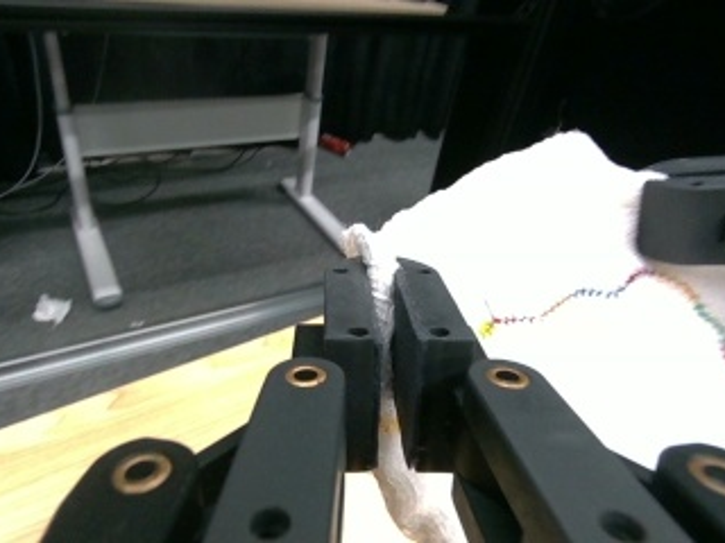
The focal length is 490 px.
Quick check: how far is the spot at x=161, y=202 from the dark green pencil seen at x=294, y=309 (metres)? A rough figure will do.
No dark green pencil in view
